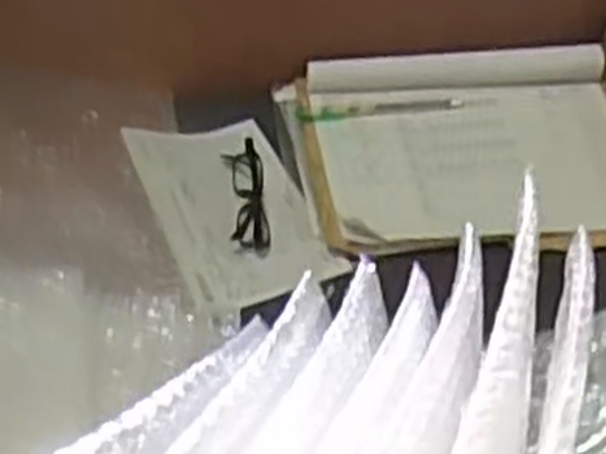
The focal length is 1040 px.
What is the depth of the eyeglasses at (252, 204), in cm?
91.4
